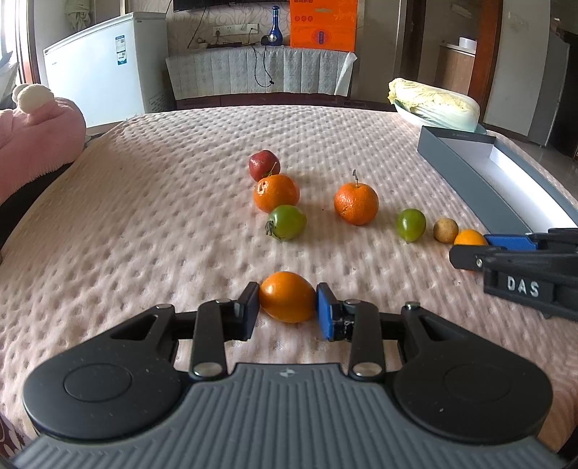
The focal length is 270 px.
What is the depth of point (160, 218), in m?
0.24
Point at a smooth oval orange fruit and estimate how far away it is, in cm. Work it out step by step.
Pixel: (287, 296)
Edges: (287, 271), (287, 323)
Apparent size = 323 - 271 = 52 px
Physical size ≈ 2.9 cm
Distance = focal length * physical size / apparent size = 270 * 2.9 / 52 = 15.1 cm
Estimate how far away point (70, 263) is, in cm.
18.3
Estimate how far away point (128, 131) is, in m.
0.42
